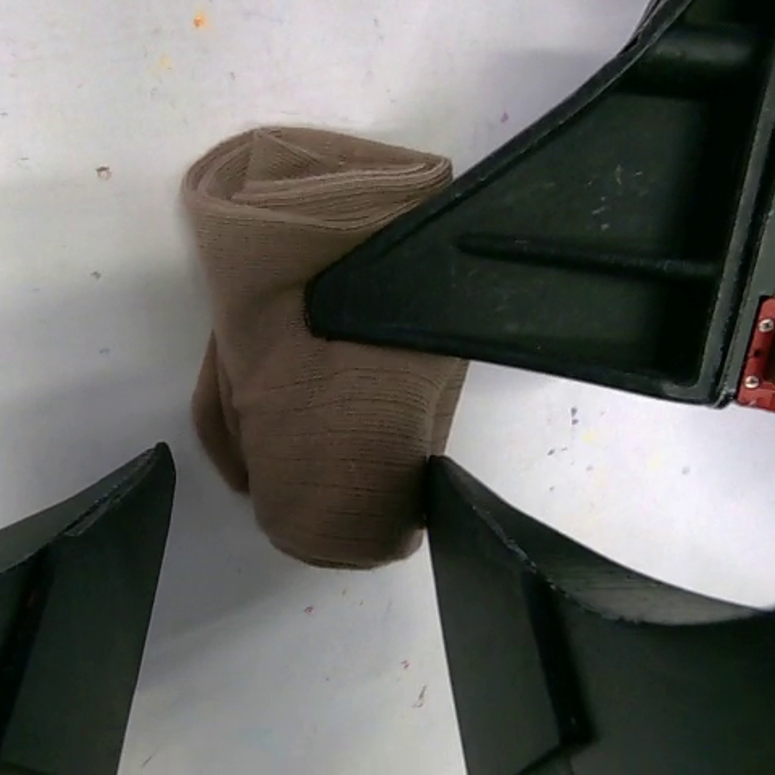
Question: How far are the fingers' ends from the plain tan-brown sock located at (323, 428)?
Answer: ~1.7 centimeters

